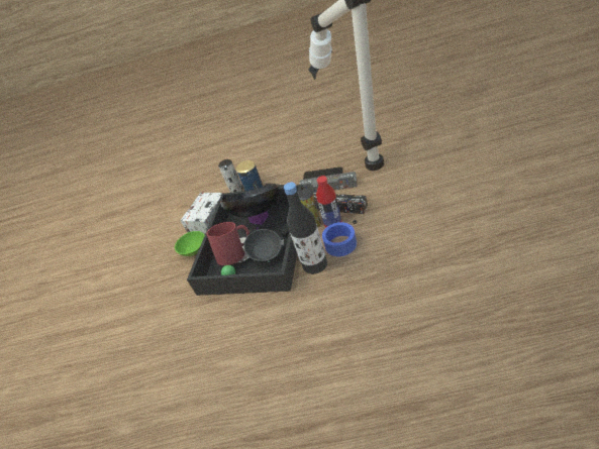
Input: If I'm looking through this camera, how far away is the can at 230,176 in metres?
Output: Depth: 1.6 m.
Input: From the camera, how far is the box at 333,181 in metres?
Output: Close to 1.5 m.
Input: Estimate depth: pixel 257,147. I need it in metres.
Output: Looks like 1.8 m.
